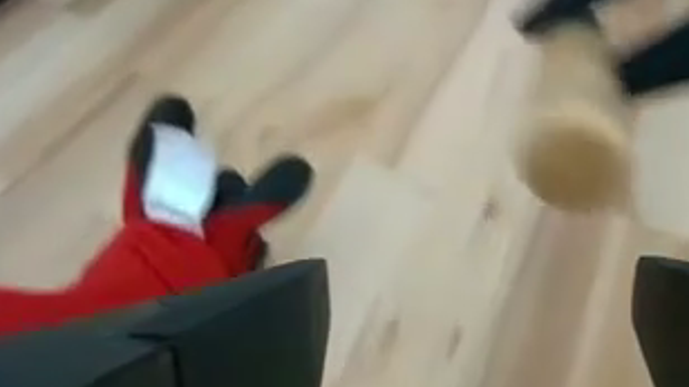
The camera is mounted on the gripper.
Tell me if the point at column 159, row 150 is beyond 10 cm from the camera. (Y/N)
Y.
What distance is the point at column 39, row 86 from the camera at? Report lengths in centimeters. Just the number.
39.1
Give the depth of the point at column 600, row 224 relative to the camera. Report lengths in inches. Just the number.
13.9
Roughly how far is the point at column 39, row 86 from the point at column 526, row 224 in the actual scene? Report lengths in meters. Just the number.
0.260
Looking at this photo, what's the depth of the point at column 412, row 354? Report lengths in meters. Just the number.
0.304
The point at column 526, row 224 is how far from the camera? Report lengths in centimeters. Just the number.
35.2
